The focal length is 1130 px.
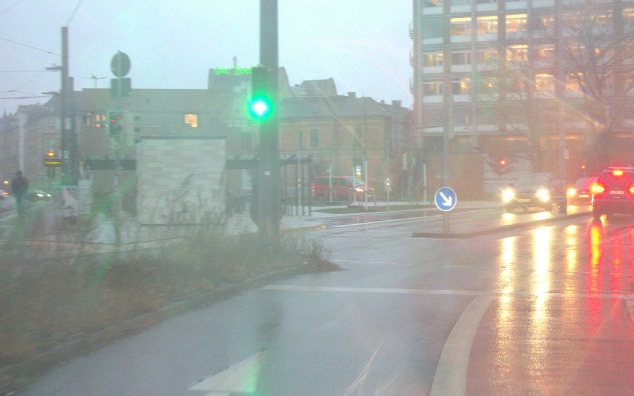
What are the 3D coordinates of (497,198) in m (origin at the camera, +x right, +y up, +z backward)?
(4.53, -0.10, -28.10)

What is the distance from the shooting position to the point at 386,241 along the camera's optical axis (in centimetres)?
2843

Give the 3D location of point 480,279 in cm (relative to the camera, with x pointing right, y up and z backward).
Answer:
(410, -210, -2803)

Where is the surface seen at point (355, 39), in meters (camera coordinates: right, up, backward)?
(1.03, 3.84, -28.30)

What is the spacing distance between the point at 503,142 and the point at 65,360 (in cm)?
2044

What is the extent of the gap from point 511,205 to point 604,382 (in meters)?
19.5

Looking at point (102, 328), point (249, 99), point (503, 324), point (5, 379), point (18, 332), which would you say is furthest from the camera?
point (503, 324)

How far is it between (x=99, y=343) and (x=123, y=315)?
91 centimetres

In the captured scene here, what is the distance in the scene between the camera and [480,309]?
27992 millimetres

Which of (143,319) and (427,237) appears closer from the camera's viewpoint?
(143,319)

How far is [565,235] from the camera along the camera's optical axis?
27.8 m

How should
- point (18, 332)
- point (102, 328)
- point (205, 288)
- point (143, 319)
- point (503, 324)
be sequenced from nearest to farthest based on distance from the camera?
point (18, 332) → point (102, 328) → point (143, 319) → point (205, 288) → point (503, 324)

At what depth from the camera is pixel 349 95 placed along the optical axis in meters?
28.4

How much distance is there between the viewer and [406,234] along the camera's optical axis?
28388 millimetres

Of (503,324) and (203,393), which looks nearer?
(203,393)

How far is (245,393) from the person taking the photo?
7976mm

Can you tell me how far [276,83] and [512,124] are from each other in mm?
11187

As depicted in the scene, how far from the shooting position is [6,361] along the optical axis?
8169 millimetres

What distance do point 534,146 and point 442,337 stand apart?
5.24 metres

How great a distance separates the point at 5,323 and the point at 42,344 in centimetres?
86

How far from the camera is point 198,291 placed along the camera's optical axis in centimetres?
1329

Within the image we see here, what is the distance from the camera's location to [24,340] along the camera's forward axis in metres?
8.93

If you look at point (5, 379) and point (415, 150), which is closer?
point (5, 379)
